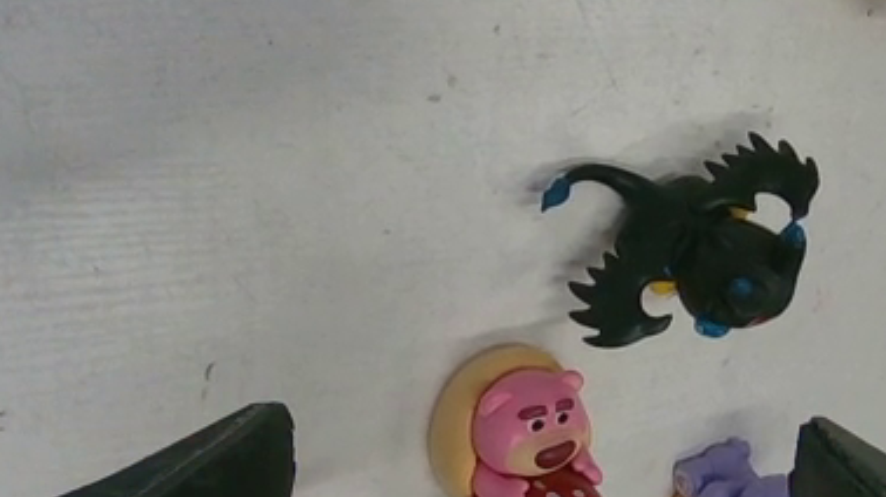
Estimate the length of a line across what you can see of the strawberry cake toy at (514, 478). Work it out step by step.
Real size ≈ 4.8 cm
Opposite edges: (446, 492), (593, 463)
Size in the image = √((593 - 446)² + (492 - 463)²) = 150 px
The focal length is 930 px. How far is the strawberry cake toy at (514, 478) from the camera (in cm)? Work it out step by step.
Distance = focal length × real size / size in the image = 930 × 4.8 / 150 = 29.8 cm
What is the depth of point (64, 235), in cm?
22.0
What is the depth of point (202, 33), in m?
0.221
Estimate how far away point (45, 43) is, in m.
0.204
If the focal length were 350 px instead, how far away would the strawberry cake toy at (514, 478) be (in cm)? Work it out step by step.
Distance = focal length × real size / size in the image = 350 × 4.8 / 150 = 11.2 cm
